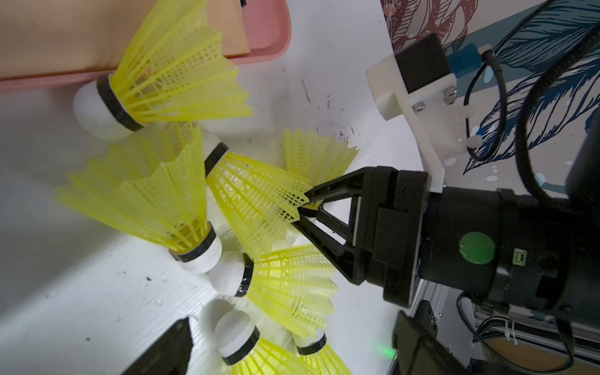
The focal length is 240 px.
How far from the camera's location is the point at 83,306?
0.387 ft

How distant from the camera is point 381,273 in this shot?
13.6 cm

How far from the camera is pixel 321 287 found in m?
0.164

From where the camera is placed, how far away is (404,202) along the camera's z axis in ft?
0.426

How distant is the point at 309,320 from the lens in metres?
0.164

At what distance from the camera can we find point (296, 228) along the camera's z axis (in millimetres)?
172

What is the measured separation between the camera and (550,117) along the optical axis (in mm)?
372

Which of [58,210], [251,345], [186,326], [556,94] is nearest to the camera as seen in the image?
[186,326]

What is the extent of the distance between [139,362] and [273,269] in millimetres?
99

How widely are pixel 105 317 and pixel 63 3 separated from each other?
14.4cm

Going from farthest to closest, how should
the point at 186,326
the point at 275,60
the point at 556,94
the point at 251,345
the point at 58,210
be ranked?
the point at 556,94 → the point at 275,60 → the point at 251,345 → the point at 58,210 → the point at 186,326

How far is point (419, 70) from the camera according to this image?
155mm

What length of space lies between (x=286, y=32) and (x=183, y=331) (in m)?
0.212

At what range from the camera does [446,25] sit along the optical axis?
1.282 feet

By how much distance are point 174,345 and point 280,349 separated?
10.6cm

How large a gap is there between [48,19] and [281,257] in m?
0.165

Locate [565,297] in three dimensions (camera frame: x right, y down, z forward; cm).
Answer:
(11.3, 4.4, 10.4)

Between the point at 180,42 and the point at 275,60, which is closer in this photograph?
the point at 180,42

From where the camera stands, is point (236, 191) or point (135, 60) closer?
point (135, 60)

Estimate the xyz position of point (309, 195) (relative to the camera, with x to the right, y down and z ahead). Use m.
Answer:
(0.006, 0.005, 0.170)

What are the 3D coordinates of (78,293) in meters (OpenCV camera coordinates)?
(-0.109, 0.049, 0.117)

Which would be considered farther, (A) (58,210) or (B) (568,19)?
(B) (568,19)

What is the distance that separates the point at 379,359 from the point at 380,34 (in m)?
0.408
